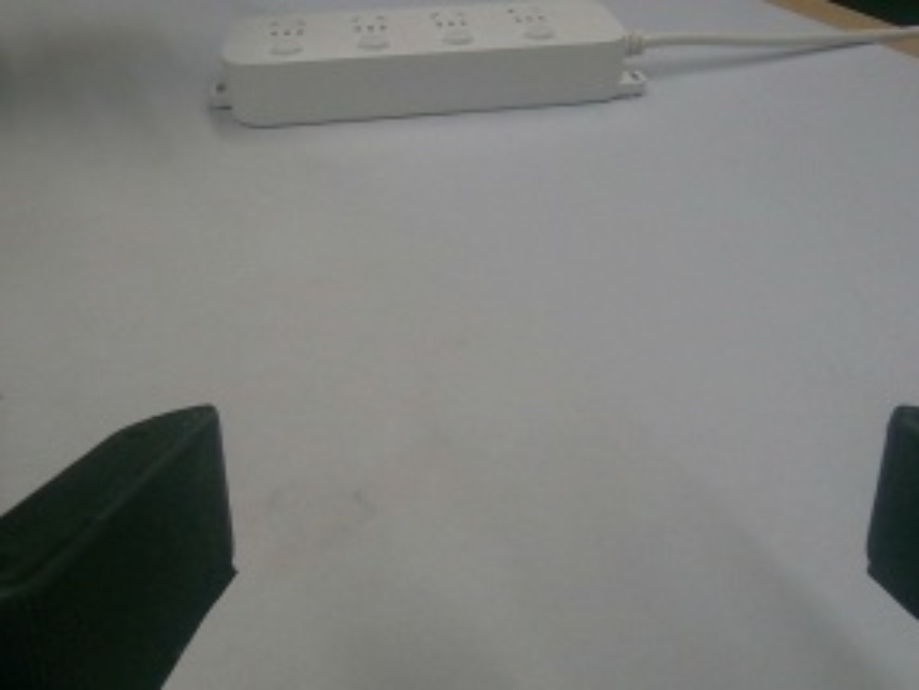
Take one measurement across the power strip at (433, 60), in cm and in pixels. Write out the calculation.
True size ~ 19.6 cm
Edges: (225, 73), (627, 48)
Apparent size = sqrt((627 - 225)**2 + (73 - 48)**2) = 403 px
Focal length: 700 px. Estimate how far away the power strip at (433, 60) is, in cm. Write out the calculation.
Distance = focal length * true size / apparent size = 700 * 19.6 / 403 = 34.0 cm
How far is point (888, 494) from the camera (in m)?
0.09
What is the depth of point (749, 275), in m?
0.26
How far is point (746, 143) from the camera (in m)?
0.34
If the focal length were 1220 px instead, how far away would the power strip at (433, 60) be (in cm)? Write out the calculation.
Distance = focal length * true size / apparent size = 1220 * 19.6 / 403 = 59.3 cm
